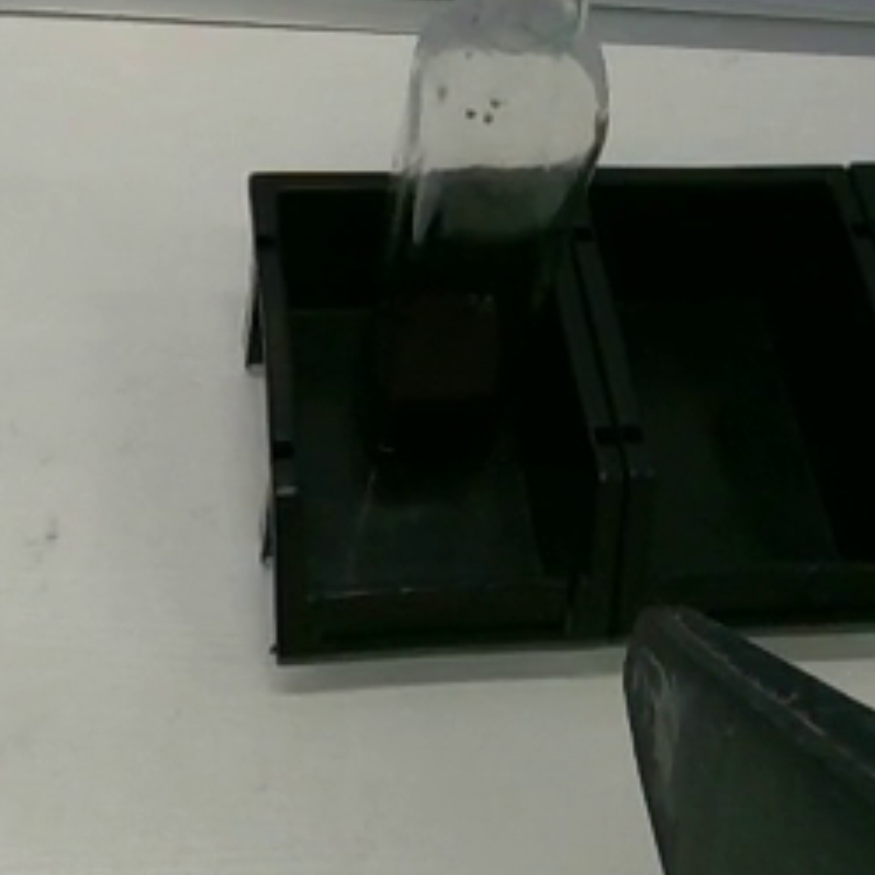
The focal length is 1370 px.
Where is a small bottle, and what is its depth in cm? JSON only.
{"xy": [502, 145], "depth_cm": 40.3}
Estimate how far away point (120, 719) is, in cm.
49.4
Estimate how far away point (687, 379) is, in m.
0.584
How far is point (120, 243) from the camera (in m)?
0.606
